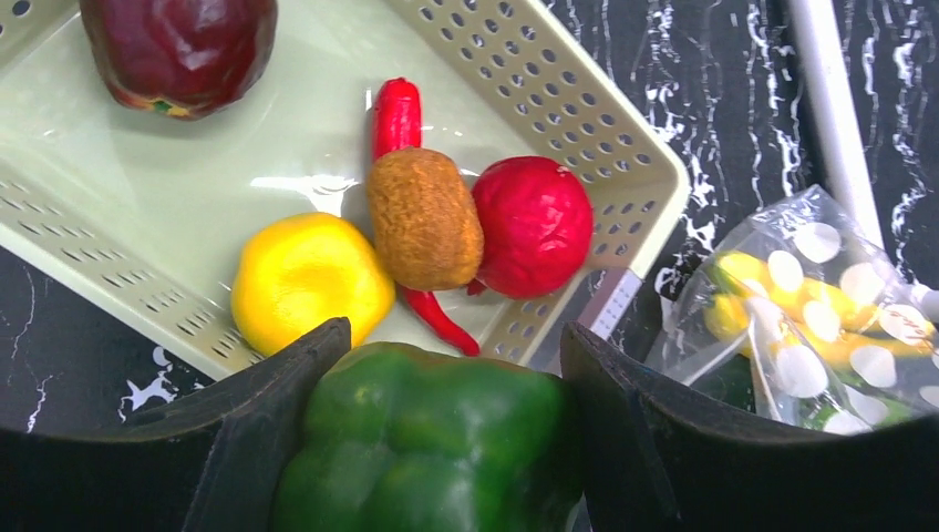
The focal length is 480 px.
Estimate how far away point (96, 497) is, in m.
0.049
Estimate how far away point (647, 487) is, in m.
0.077
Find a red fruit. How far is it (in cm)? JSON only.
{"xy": [535, 222], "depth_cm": 22.7}
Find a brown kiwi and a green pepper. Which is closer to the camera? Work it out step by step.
Brown kiwi: pixel (424, 216), depth ≈ 20.1 cm
Green pepper: pixel (432, 442), depth ≈ 8.4 cm
Depths: 8.4 < 20.1
Answer: green pepper
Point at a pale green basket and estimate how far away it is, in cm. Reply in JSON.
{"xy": [145, 200], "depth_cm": 23.1}
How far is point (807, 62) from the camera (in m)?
0.386
